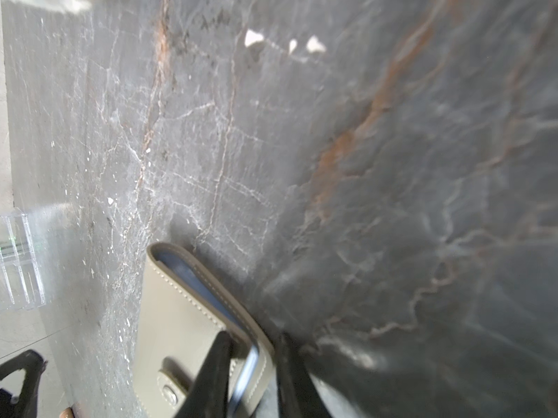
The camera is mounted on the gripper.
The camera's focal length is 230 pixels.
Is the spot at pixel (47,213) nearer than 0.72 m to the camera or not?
Yes.
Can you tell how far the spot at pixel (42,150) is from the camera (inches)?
About 10.5 in from the camera.
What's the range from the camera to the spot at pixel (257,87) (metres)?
It's roughly 0.082 m from the lens.
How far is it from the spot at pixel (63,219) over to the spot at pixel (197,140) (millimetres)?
It comes to 280 mm.
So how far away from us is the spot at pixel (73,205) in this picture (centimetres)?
Roughly 23.0 cm from the viewpoint.
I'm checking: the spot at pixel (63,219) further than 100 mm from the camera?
Yes.
